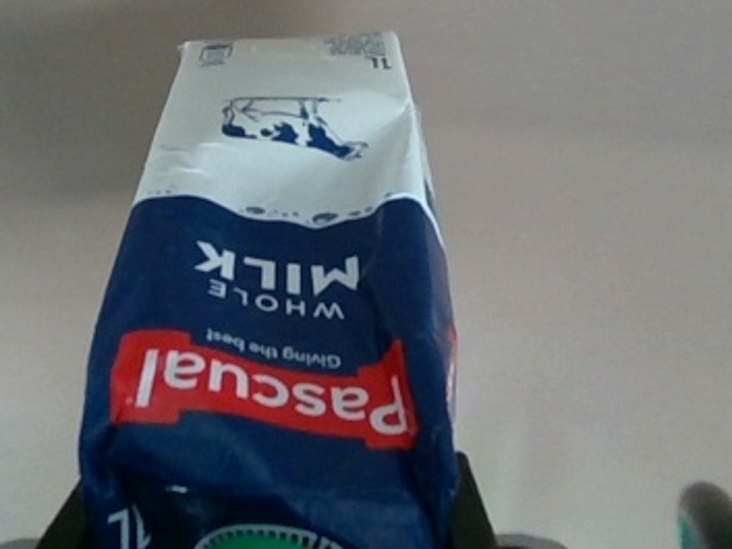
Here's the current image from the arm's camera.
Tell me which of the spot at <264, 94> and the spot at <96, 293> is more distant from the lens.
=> the spot at <96, 293>
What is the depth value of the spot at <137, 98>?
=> roughly 39.0 cm
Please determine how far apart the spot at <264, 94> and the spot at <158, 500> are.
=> roughly 10.4 cm
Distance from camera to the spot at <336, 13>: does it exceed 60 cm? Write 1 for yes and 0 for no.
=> 0
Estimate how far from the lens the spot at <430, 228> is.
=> roughly 15.5 cm
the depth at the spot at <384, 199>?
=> roughly 15.7 cm
